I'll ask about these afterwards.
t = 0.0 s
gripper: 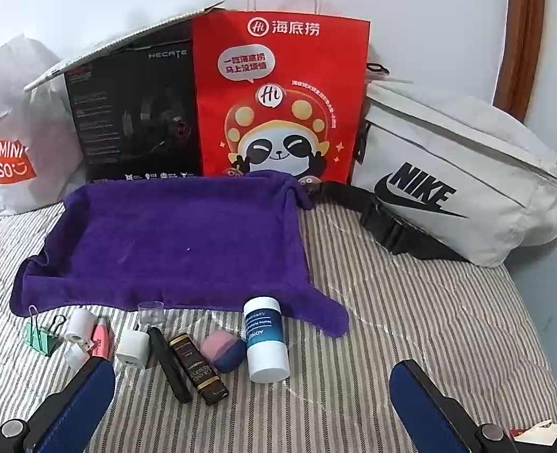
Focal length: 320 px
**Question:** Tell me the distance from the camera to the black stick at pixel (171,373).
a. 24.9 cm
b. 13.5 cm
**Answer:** a

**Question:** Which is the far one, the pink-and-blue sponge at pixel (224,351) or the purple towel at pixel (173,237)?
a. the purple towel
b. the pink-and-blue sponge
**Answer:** a

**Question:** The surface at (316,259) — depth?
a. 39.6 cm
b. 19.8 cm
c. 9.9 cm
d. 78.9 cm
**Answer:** a

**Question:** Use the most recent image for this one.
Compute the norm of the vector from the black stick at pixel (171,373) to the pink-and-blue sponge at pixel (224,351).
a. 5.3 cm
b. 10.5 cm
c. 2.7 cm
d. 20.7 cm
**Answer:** a

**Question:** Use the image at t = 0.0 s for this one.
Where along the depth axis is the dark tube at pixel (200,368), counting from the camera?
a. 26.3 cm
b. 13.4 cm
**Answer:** a

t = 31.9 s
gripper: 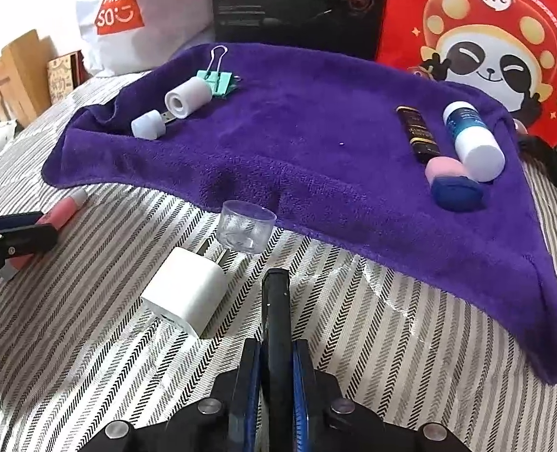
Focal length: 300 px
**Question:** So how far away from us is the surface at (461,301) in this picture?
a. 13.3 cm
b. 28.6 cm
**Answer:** a

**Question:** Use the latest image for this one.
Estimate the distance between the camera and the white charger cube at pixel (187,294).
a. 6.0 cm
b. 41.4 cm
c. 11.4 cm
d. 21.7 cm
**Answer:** c

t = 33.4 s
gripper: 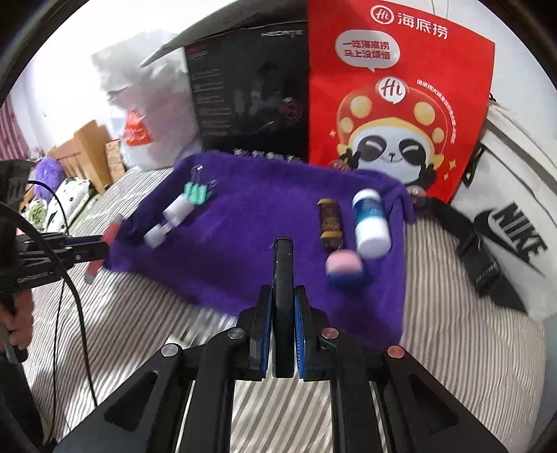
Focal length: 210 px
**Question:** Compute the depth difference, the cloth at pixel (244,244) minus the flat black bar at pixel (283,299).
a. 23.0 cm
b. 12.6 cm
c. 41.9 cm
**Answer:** b

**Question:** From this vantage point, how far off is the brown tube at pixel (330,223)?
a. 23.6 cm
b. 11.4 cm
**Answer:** a

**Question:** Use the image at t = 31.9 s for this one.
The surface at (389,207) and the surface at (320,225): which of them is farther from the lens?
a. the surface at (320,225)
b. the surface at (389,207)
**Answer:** a

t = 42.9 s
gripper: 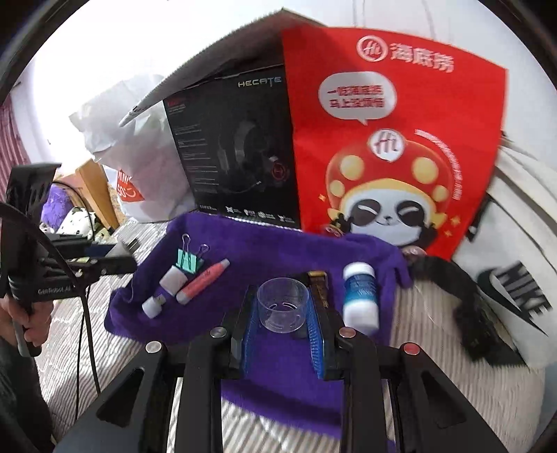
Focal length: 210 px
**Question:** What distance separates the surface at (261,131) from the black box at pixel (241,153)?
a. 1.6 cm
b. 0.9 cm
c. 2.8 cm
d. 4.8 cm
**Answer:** d

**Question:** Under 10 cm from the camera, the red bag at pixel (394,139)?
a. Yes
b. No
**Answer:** b

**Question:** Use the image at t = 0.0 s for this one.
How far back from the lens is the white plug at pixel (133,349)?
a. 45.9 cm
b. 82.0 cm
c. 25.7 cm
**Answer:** c

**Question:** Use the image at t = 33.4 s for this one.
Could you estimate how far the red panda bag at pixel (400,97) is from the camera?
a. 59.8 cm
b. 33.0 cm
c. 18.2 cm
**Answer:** c

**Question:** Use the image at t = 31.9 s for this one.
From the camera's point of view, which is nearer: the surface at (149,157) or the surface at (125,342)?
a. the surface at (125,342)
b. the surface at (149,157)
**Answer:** a

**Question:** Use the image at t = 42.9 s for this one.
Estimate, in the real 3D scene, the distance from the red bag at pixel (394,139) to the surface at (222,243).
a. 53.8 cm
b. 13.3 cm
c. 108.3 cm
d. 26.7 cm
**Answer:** d

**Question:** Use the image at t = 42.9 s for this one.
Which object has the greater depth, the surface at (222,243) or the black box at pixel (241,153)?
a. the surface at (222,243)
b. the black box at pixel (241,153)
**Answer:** a

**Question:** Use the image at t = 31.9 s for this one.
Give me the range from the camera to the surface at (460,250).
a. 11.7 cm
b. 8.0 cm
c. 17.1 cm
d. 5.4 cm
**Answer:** a

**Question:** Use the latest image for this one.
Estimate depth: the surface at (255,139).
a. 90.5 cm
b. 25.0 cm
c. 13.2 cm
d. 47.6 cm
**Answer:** b

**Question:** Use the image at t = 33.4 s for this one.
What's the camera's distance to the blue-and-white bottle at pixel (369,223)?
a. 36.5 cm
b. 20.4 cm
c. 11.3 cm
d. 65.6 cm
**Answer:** b

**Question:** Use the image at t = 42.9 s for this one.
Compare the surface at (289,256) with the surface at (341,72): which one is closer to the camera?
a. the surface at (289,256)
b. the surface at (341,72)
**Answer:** b

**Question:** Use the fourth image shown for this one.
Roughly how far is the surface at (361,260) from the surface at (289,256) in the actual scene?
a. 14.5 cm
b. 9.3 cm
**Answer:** b

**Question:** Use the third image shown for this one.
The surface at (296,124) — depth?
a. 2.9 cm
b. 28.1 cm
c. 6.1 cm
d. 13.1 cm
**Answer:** b

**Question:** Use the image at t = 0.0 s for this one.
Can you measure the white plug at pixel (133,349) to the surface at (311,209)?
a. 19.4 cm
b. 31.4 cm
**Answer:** b

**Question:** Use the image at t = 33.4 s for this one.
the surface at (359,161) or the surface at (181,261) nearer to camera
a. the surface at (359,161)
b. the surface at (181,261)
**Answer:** b

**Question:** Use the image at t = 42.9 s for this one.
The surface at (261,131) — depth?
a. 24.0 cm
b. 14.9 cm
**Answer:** a

